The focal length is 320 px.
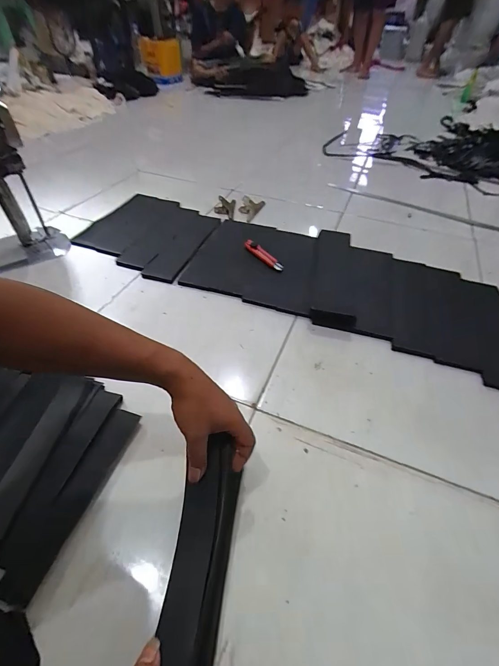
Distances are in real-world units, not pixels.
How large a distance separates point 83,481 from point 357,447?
0.403 meters

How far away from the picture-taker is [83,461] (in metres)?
0.463

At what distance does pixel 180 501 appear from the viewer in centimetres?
44.2

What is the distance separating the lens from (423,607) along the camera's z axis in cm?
36.0

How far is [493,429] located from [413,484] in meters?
0.187

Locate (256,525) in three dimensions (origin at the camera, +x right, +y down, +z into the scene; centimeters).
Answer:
(0.9, 25.3, 42.0)

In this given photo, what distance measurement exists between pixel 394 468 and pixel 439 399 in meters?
0.174

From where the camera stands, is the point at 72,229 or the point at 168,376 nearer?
the point at 168,376

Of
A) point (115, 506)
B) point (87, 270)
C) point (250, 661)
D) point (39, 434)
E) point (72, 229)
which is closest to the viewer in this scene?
point (250, 661)

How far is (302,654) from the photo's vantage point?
0.339 metres

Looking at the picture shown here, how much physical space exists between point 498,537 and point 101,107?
2.276 meters

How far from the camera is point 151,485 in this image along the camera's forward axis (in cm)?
45.4

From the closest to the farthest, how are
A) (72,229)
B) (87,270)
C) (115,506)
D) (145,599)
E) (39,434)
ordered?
(145,599), (115,506), (39,434), (87,270), (72,229)

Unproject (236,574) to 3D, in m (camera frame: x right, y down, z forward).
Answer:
(-0.016, 0.288, 0.380)

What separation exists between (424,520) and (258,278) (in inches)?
23.94

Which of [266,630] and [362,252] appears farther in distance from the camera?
[362,252]

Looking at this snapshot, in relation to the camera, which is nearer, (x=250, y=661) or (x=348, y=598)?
(x=250, y=661)

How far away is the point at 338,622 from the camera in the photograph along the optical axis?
355 millimetres

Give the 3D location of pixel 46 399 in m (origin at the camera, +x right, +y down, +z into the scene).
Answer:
(-0.335, 0.108, 0.525)

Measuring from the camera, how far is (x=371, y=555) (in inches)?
15.65

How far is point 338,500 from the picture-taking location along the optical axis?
44.3 centimetres

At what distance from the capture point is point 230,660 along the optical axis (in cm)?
33.2

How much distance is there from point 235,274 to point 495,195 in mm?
1102
